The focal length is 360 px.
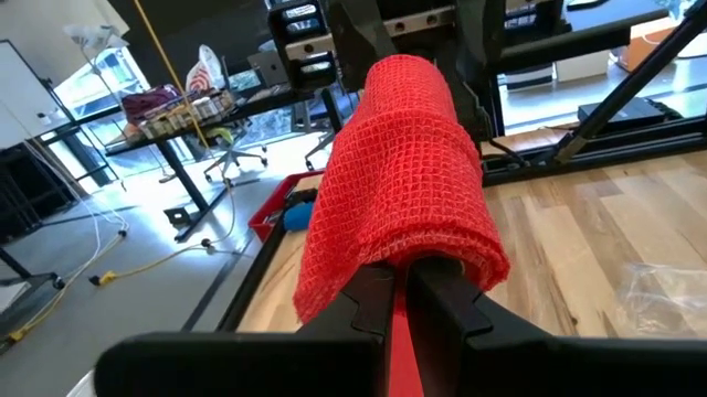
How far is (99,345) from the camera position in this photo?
2.050 meters

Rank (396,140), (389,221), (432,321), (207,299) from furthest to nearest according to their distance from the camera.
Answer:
1. (207,299)
2. (396,140)
3. (389,221)
4. (432,321)

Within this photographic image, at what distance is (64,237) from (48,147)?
1.012 m

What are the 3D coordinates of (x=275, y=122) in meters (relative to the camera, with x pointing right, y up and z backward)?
(-0.782, 0.766, -3.441)

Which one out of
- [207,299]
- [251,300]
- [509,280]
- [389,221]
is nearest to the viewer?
[389,221]

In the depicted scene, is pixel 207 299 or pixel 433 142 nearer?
pixel 433 142

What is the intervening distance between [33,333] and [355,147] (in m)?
3.286

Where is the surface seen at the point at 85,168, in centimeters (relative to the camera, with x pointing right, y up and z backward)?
(-314.5, 39.5, -409.3)

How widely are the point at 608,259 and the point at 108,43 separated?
402.9 centimetres

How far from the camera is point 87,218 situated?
3.955m

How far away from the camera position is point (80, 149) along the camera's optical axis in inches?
156.47

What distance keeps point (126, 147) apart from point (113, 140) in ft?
0.709

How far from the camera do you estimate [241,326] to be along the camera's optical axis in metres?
0.547

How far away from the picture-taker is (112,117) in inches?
143.68

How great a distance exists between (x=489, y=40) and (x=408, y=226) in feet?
0.537

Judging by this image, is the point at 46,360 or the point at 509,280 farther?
the point at 46,360

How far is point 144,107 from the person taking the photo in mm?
2335

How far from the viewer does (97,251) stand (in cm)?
314.7

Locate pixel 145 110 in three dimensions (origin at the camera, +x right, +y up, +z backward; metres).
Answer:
(-1.395, 0.604, -2.334)

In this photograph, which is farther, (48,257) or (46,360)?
(48,257)

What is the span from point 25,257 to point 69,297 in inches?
60.18

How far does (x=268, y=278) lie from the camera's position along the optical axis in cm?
62.5

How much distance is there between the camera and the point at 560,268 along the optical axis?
0.446m
